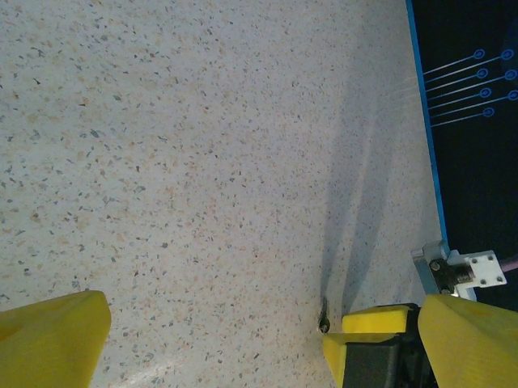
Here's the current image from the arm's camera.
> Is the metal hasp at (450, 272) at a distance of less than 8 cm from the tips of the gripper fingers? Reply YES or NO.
NO
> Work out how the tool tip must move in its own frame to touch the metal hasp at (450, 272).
13.1 cm to the right, then 7.6 cm down, then 10.4 cm forward
